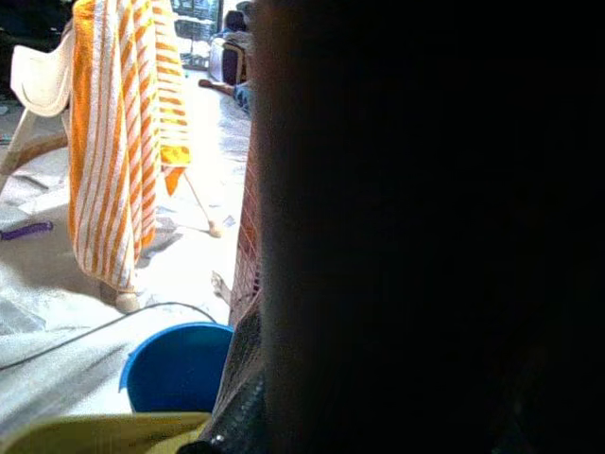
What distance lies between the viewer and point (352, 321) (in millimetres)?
62

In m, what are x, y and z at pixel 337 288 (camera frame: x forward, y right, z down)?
(0.060, 0.005, 0.011)

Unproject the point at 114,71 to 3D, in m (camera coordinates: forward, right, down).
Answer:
(0.995, -0.498, -0.391)

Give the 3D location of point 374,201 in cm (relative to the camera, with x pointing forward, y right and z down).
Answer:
(5.4, 1.0, -0.3)

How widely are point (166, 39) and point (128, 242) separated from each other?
0.609 meters

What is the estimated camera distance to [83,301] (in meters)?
1.167

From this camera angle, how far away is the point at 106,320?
1.120 metres

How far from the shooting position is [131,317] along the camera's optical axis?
114.7 cm

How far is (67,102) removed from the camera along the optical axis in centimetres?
103.8

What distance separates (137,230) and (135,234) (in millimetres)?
15

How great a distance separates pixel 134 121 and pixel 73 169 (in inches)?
8.82

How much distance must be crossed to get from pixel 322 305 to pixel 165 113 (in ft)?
4.174

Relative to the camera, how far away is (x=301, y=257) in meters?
0.061

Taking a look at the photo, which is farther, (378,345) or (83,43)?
(83,43)

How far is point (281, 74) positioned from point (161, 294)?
1315mm

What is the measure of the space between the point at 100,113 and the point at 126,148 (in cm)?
10.9

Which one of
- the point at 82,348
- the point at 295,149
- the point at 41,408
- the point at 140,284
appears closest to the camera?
the point at 295,149

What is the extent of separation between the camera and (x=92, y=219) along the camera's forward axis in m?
1.117

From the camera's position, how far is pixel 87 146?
105.1cm

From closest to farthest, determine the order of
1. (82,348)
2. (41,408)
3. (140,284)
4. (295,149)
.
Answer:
(295,149)
(41,408)
(82,348)
(140,284)

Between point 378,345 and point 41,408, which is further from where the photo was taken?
point 41,408

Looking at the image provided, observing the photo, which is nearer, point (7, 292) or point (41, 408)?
point (41, 408)

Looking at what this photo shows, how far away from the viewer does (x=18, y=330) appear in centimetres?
103.6
